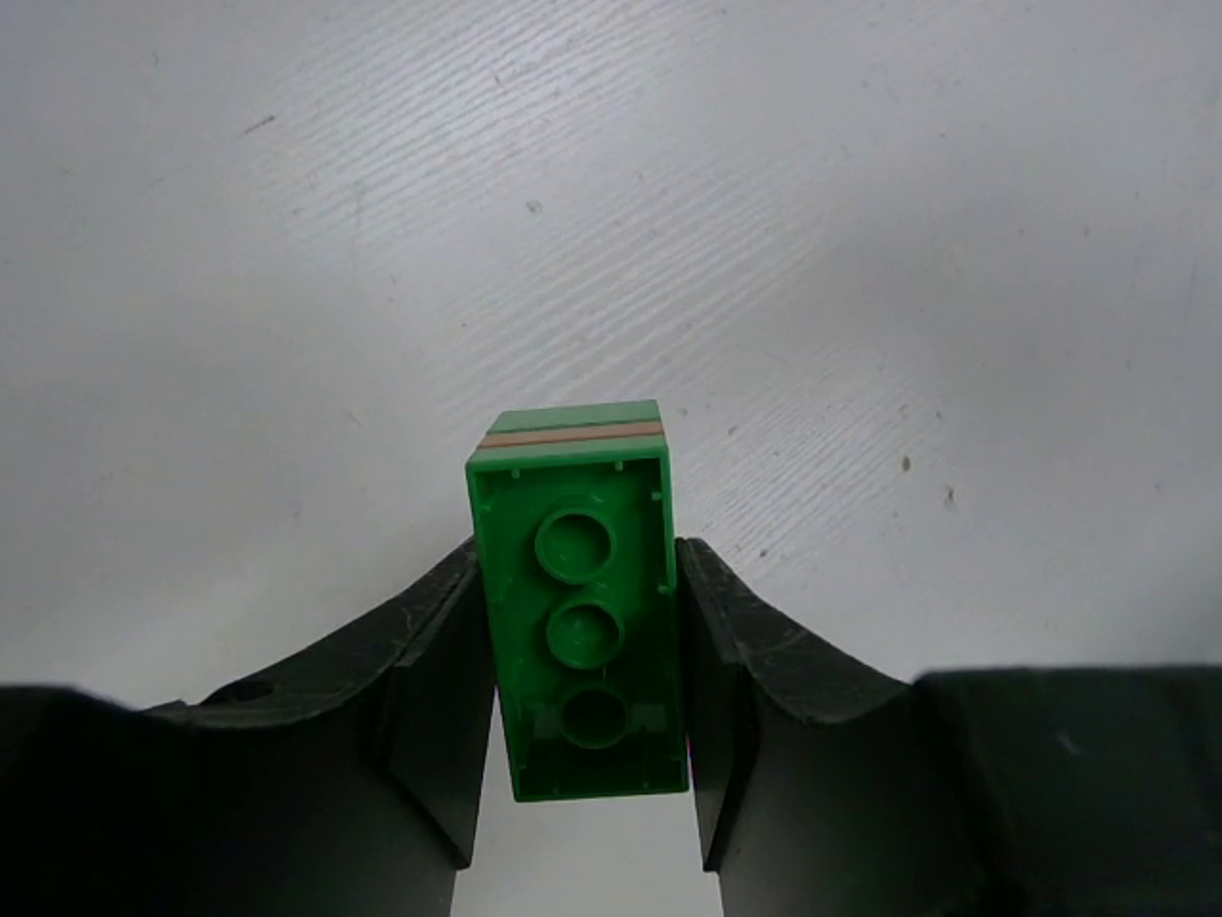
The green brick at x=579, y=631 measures 3.2 cm across.
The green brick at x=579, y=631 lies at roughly 12.9 cm from the camera.
